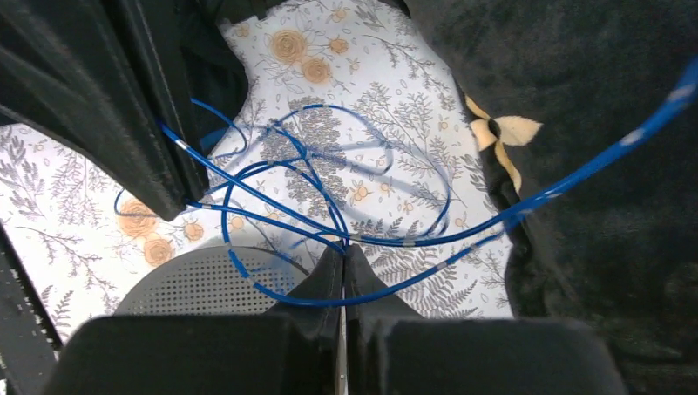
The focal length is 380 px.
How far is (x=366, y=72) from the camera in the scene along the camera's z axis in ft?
1.370

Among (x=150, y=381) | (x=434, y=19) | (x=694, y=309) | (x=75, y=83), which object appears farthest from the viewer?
(x=434, y=19)

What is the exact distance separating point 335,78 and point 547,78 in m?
0.213

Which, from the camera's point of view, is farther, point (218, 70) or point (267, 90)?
point (267, 90)

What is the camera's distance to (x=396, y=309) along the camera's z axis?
0.082 m

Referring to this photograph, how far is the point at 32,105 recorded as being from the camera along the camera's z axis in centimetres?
9.4

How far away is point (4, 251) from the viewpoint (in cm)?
36.0

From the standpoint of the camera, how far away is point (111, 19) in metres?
0.077

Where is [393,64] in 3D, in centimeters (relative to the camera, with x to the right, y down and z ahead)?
(4.9, -14.7, 42.2)

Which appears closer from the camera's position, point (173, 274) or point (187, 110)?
point (187, 110)

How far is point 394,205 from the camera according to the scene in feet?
1.312

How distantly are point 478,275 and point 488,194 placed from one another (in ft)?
0.288

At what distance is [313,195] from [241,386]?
0.365 meters

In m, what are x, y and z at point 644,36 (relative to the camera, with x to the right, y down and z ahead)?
(0.189, -0.103, 0.241)

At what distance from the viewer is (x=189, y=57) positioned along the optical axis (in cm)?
35.8

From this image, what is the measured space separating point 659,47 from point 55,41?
30.8cm

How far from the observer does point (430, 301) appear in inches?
15.34
